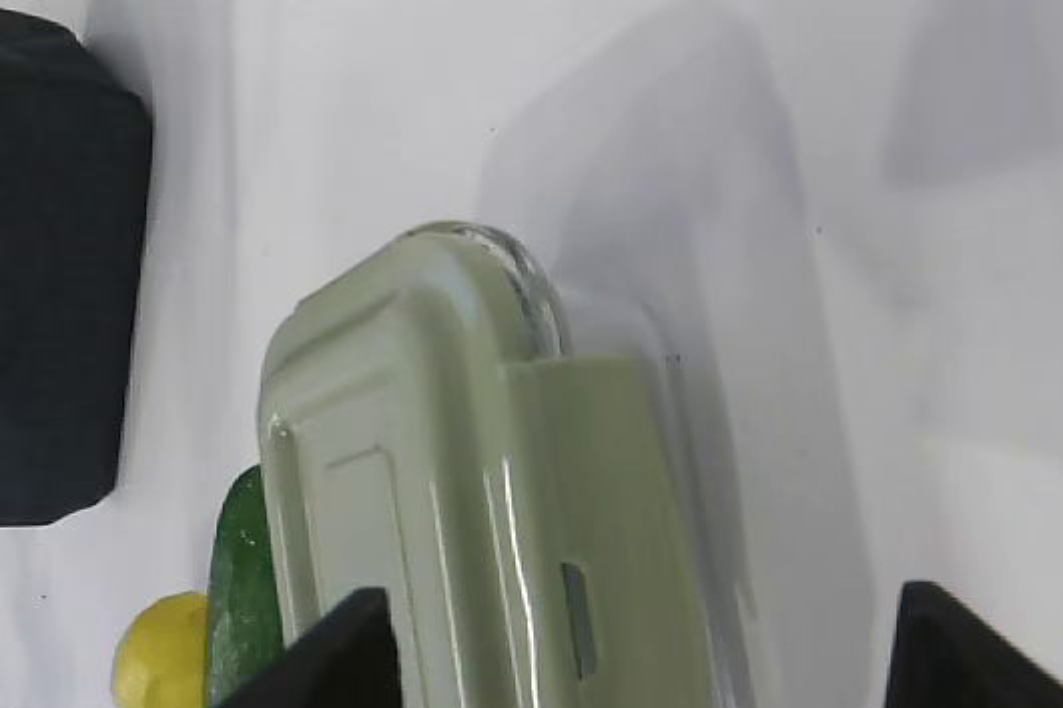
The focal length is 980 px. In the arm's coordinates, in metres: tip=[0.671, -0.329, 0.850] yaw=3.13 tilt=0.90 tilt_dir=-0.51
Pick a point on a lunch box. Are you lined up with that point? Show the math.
Lunch box: pixel (504, 602)
Where the gripper would land, going straight down: (928, 580)
Gap right in the image ≈ -0.055 m
Gap up in the image ≈ -0.005 m
Image right, in the arm's axes = (cos(yaw), sin(yaw)) = (cos(3.13), sin(3.13)) = (-1.000, 0.012)
Image up, in the arm's axes = (-sin(yaw), cos(yaw)) = (-0.012, -1.000)
Move = gap right * image right + gap up * image up = -0.055 * (-1.000, 0.012) + (-0.005) * (-0.012, -1.000) = (0.055, 0.004) m
New position = tip + move = (0.671, -0.329) + (0.055, 0.004) = (0.726, -0.325) m
Distance to move = sqrt(0.055^2 + 0.004^2) = 0.055 m
Lined up (within 0.02 m)? 0.055 >= 0.02, so no
